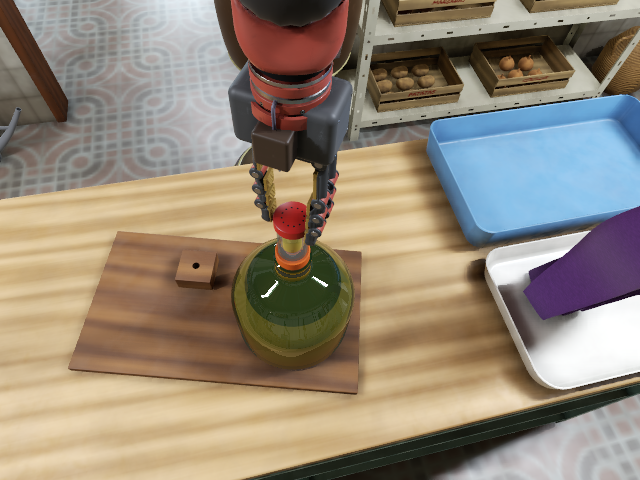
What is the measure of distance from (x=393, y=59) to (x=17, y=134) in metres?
1.824

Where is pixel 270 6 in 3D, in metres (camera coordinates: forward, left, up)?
(0.266, 0.029, 0.137)

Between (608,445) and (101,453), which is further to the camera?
(608,445)

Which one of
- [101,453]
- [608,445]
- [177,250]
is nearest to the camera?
[101,453]

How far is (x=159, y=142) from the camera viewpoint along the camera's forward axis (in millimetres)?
2113

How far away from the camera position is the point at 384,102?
209.4cm

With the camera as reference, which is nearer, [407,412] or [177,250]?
[407,412]

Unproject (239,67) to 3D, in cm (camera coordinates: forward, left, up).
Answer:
(119.0, 21.0, 45.0)

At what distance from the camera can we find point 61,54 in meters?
2.403

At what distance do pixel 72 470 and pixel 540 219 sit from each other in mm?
922

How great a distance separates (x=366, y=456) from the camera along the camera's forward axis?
1.093 meters

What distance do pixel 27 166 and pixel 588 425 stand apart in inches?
95.87

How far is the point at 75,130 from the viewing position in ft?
6.985

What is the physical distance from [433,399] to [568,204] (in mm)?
514

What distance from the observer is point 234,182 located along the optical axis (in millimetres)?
940

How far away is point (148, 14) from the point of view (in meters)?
2.615

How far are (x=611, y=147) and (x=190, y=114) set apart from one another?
179.5 centimetres

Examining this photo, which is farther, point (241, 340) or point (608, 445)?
point (608, 445)

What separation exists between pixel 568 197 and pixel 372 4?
40.57 inches

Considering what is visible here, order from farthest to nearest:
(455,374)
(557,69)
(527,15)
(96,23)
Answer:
(96,23) > (557,69) > (527,15) > (455,374)

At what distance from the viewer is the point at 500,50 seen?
2.313 meters

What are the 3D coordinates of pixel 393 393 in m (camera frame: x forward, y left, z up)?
(0.732, -0.118, -0.246)

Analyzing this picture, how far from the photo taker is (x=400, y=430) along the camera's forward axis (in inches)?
27.68
